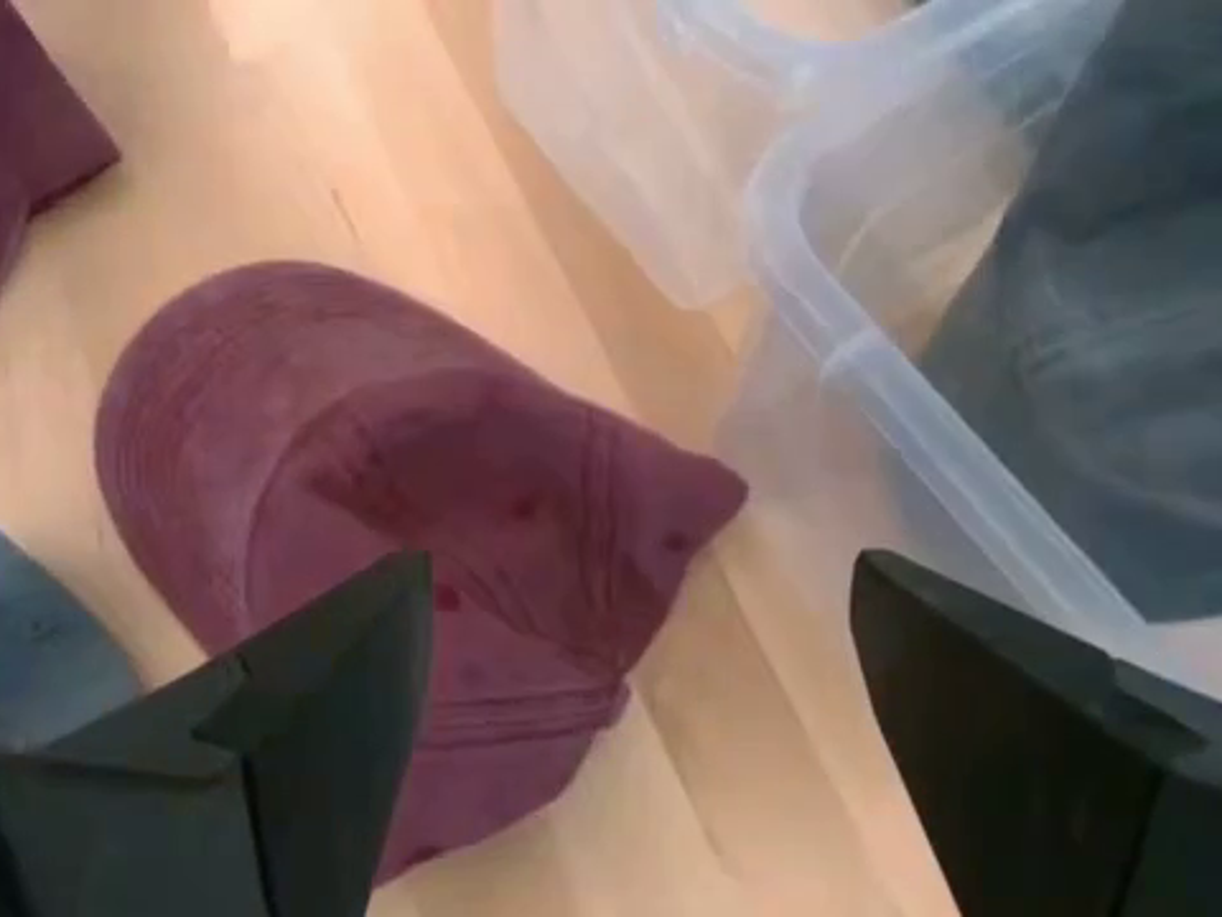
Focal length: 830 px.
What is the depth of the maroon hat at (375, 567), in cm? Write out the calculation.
Actual span ≈ 19.9 cm
Edge pixels: (102, 406), (617, 709)
Span in pixels = sqrt((617 - 102)^2 + (709 - 406)^2) = 598 px
Distance = focal length * actual span / span in pixels = 830 * 19.9 / 598 = 27.6 cm
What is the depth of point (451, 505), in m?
0.26
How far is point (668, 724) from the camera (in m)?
0.28
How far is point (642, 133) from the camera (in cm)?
38.6
